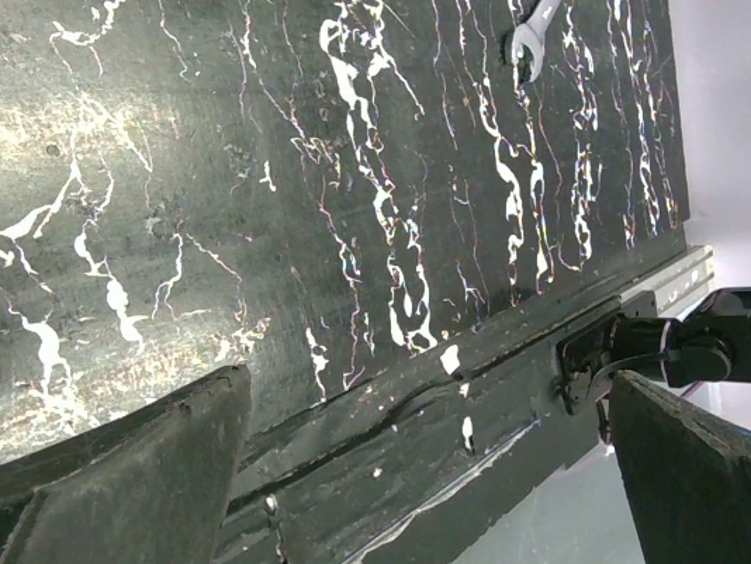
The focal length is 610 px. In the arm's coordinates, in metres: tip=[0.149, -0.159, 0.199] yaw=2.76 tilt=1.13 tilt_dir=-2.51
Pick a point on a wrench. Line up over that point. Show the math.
Wrench: at (532, 31)
Going straight down, the gripper lands at: (121, 343)
Error right in the image ≈ 0.317 m
Error up in the image ≈ 0.245 m
Image right, in the arm's axes = (cos(yaw), sin(yaw)) = (cos(2.76), sin(2.76)) = (-0.928, 0.372)
Image up, in the arm's axes = (-sin(yaw), cos(yaw)) = (-0.372, -0.928)
Move = error right · image right + error up · image up = 0.317 · (-0.928, 0.372) + 0.245 · (-0.372, -0.928) = (-0.385, -0.109) m
New position = tip + move = (0.149, -0.159) + (-0.385, -0.109) = (-0.236, -0.268) m
Length of the move = √((-0.385)² + (-0.109)²) = 0.400 m
Lined up before moving (within 0.02 m)? 0.400 ≥ 0.02, so no
